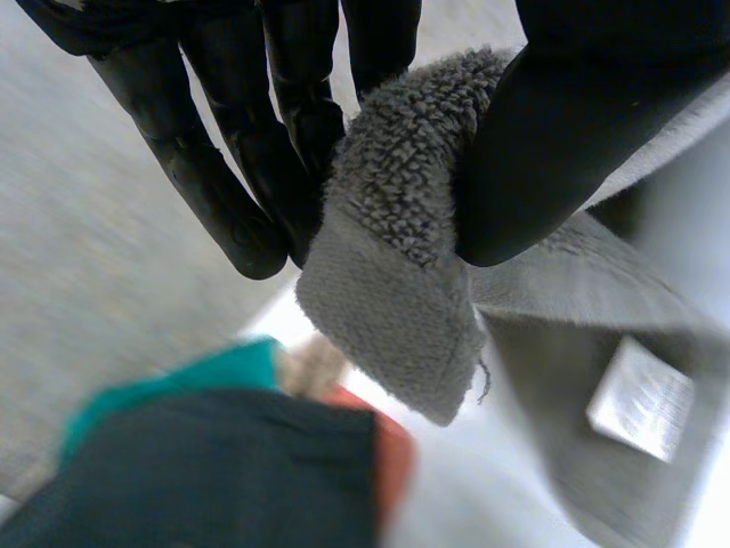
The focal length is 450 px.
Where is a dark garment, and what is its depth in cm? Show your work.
Location: (221, 468)
Edge pixels: (62, 469), (373, 469)
Span in pixels = 373 - 62 = 311 px
Actual span ≈ 20.2 cm
Depth = focal length × actual span / span in pixels = 450 × 20.2 / 311 = 29.2 cm
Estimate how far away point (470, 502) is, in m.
0.30
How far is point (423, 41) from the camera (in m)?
0.74
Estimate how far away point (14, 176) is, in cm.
52.0
